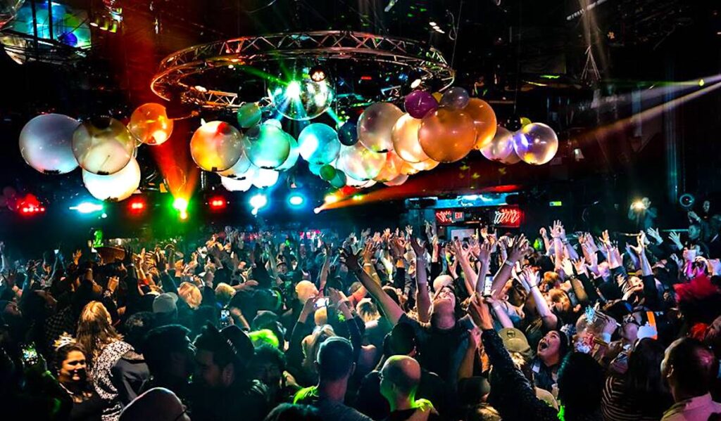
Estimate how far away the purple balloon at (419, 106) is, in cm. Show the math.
Endpoints: (406, 112), (431, 94)
Physical span ~ 21.3 cm
Apparent span = sqrt((431 - 406)**2 + (112 - 94)**2) = 31 px
Focal length ~ 550 px
Depth = focal length * physical span / apparent span = 550 * 21.3 / 31 = 377.9 cm
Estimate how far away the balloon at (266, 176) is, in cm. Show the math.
Endpoints: (251, 178), (278, 178)
Physical span ~ 28.3 cm
Apparent span = 278 - 251 = 27 px
Depth = focal length * physical span / apparent span = 550 * 28.3 / 27 = 576.5 cm
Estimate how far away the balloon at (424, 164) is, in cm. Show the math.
Endpoints: (413, 168), (438, 162)
Physical span ~ 22.5 cm
Apparent span = sqrt((438 - 413)**2 + (168 - 162)**2) = 26 px
Depth = focal length * physical span / apparent span = 550 * 22.5 / 26 = 476.0 cm
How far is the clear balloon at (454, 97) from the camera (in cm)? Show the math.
Endpoints: (441, 97), (469, 97)
Physical span ~ 18.9 cm
Apparent span = 469 - 441 = 28 px
Depth = focal length * physical span / apparent span = 550 * 18.9 / 28 = 371.2 cm
